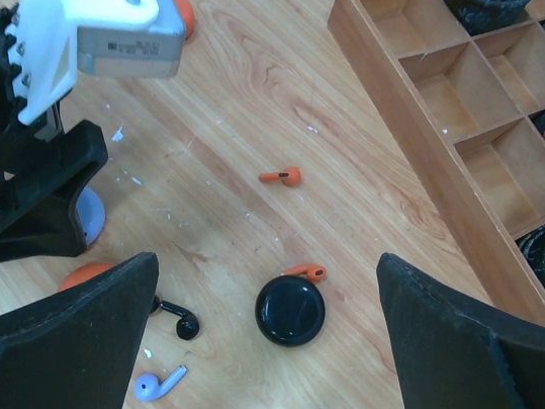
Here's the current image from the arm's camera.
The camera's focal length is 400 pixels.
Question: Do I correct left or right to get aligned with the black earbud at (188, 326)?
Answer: left

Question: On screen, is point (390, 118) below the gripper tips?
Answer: no

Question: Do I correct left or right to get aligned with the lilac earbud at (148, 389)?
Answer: left

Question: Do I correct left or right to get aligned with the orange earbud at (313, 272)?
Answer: right

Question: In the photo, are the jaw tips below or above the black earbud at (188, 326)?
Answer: above

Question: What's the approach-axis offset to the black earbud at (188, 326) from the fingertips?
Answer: approximately 1.2in

